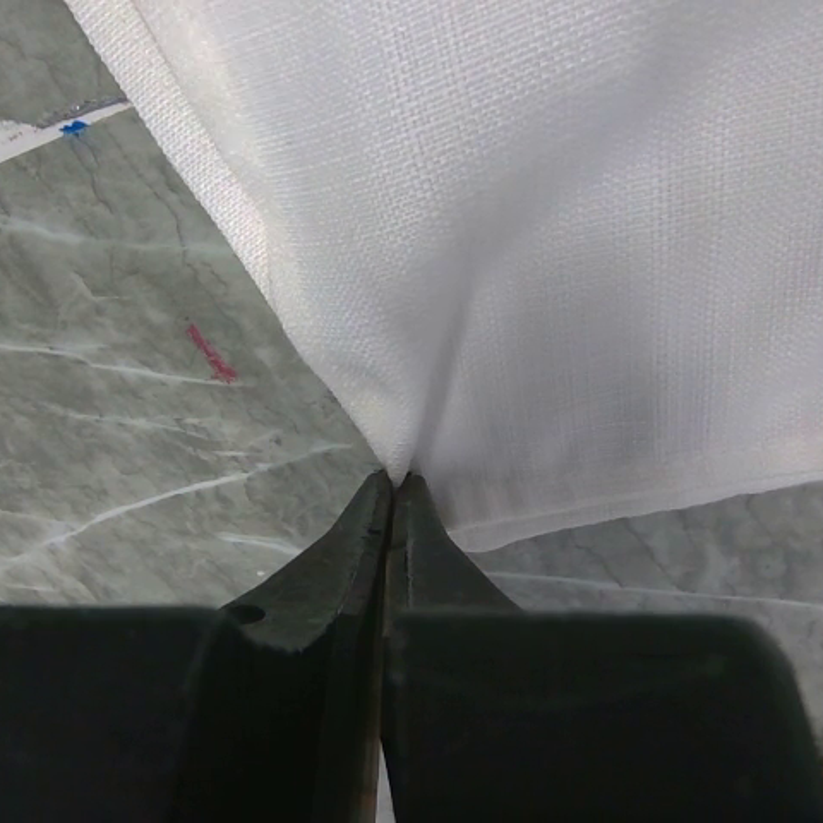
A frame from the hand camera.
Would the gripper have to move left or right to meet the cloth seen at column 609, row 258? right
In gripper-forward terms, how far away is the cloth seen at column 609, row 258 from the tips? approx. 1.5cm
